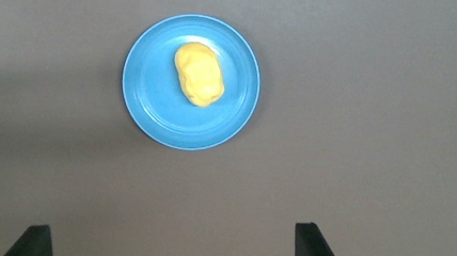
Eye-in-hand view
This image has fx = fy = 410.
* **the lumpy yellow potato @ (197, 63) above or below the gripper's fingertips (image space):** above
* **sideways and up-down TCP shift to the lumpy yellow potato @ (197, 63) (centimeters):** 0.9 right, then 3.6 up
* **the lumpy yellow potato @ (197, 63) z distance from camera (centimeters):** 56.5
